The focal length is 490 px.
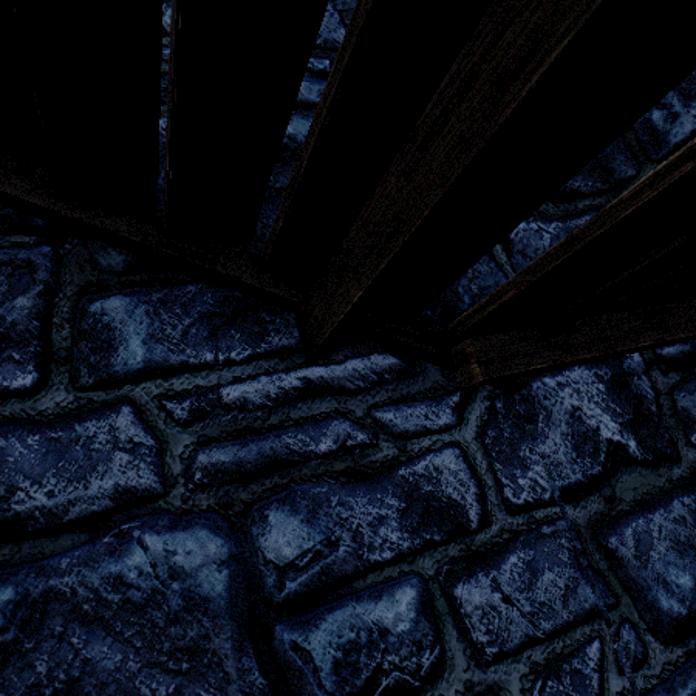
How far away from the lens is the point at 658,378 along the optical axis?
2628 millimetres

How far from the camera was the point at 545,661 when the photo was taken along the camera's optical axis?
1870 mm

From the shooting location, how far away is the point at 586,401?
2.43 metres

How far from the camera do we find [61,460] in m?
1.52

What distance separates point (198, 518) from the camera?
1611 mm

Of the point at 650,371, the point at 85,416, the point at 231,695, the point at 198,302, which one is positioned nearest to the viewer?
the point at 231,695

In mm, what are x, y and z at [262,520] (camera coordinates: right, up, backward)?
(-302, -598, -1684)

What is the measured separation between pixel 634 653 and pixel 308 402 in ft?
5.33

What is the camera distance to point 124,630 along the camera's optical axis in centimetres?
142

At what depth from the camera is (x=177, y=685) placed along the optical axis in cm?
142

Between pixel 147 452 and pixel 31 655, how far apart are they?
24.8 inches

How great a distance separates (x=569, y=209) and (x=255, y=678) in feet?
9.04

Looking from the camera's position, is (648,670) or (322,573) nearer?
(322,573)

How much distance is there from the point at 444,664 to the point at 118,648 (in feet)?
3.55

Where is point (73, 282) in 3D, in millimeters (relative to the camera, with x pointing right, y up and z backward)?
(-1008, 238, -1748)

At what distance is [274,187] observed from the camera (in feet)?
7.33

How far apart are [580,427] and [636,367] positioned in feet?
1.83

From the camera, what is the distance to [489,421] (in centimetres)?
218

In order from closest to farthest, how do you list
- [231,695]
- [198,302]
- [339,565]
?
[231,695], [339,565], [198,302]

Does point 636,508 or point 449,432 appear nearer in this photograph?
point 449,432

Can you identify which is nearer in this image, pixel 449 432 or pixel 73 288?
pixel 73 288

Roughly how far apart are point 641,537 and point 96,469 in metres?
2.24

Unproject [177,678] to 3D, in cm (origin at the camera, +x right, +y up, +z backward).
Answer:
(-51, -99, -143)
